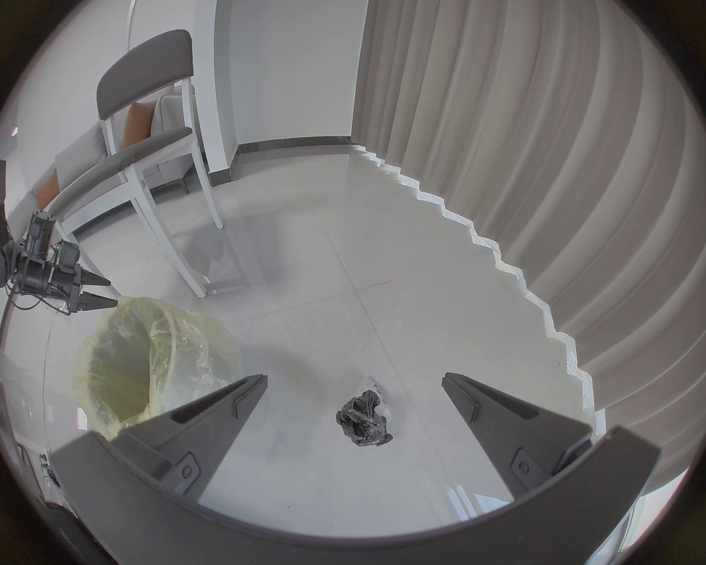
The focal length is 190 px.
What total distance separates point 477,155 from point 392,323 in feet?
2.766

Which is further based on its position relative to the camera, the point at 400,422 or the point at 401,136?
the point at 401,136

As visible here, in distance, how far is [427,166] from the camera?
95.4 cm

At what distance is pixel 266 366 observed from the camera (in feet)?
1.338

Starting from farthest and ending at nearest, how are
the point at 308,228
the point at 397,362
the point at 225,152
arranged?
the point at 225,152 > the point at 308,228 > the point at 397,362

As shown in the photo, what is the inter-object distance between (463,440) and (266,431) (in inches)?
17.61

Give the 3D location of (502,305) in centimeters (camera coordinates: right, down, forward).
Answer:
(55.6, 8.4, 58.6)

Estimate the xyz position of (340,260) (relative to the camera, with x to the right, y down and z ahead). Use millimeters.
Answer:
(-38, -75, 644)

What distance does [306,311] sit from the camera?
51.2cm

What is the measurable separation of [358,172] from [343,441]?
1424 millimetres

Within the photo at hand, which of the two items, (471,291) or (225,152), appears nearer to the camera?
(471,291)

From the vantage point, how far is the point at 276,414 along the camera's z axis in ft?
1.135

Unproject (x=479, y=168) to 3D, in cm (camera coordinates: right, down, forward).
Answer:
(59.3, -53.0, 69.9)

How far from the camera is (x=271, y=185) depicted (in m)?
0.996

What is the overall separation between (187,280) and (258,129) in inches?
66.75

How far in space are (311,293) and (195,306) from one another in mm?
367

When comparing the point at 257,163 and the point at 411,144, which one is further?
the point at 257,163

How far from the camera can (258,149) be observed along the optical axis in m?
1.475

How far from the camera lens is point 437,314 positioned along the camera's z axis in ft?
1.783

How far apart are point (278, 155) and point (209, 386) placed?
5.795 ft

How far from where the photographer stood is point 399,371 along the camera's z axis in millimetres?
432

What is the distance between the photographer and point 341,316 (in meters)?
0.513

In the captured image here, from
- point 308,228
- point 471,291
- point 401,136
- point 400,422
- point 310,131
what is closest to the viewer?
point 400,422
